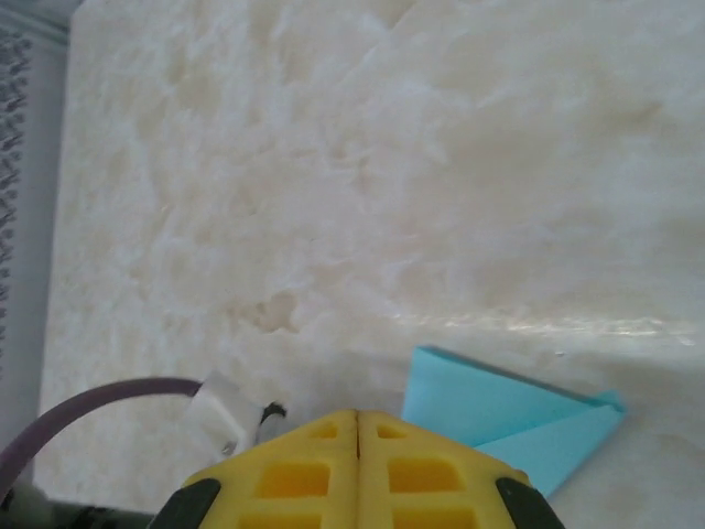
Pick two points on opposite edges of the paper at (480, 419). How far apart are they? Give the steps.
Real span ≈ 8.5 cm
Endpoints: (404, 401), (597, 448)
Span in pixels = √((597 − 404)² + (448 − 401)²) = 199 px
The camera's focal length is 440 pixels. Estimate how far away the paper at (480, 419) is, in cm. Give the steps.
Depth = focal length × real span / span in pixels = 440 × 8.5 / 199 = 18.8 cm
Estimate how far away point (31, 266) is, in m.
0.652
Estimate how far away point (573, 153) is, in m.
0.174
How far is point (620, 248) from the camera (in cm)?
16.0
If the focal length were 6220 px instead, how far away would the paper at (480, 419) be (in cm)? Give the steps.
Depth = focal length × real span / span in pixels = 6220 × 8.5 / 199 = 265.7 cm
